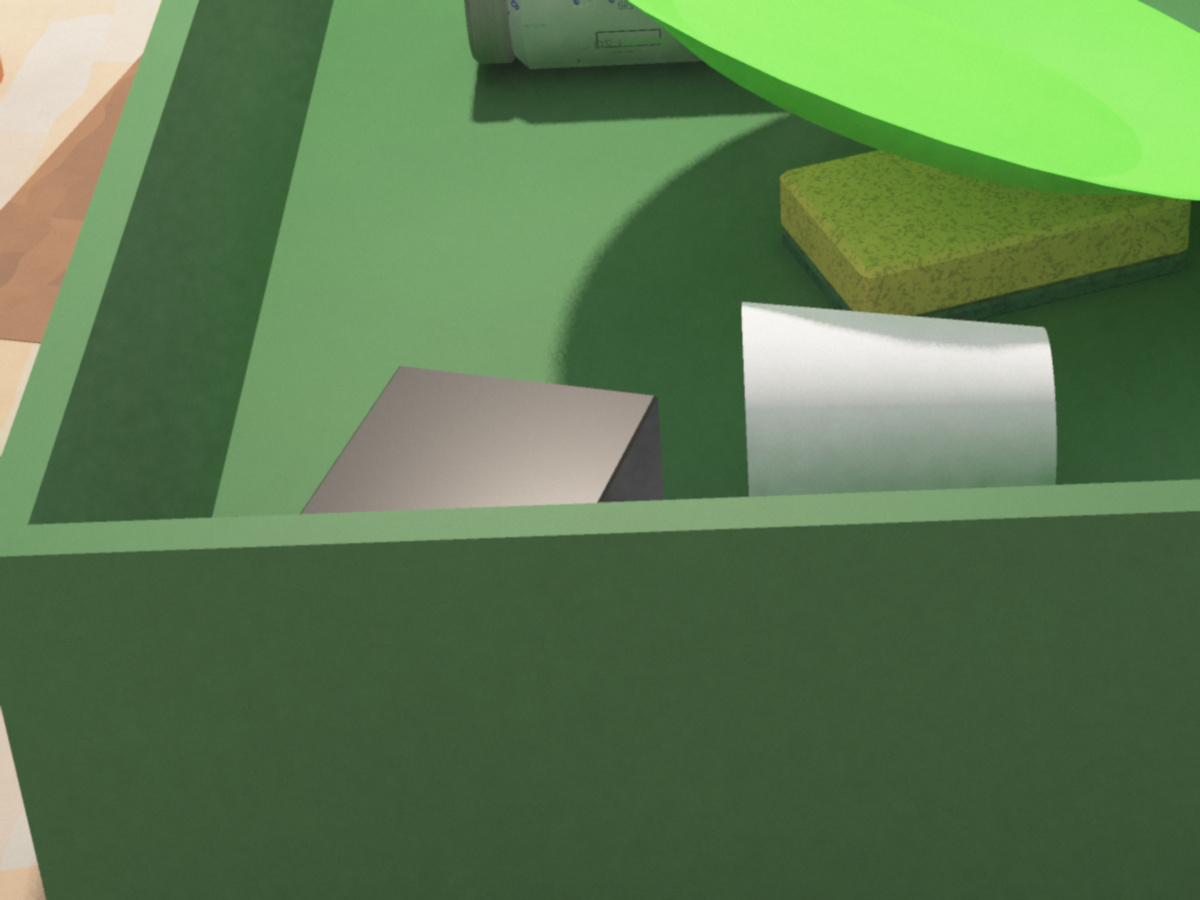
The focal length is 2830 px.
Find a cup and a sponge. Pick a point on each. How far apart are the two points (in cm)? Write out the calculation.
Cup: at (894, 402), depth: about 73.2 cm
Sponge: at (967, 239), depth: about 85.3 cm
Offset across the image: about 6.2 cm
Depth offset = 85.3 - 73.2 = 12.1 cm
Straight-line distance = sqrt(offset across the image^2 + depth offset^2) = sqrt(6.2^2 + 12.1^2) = 13.6 cm
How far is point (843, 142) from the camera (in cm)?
96.4
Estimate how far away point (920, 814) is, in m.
0.626
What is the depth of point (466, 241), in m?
0.924
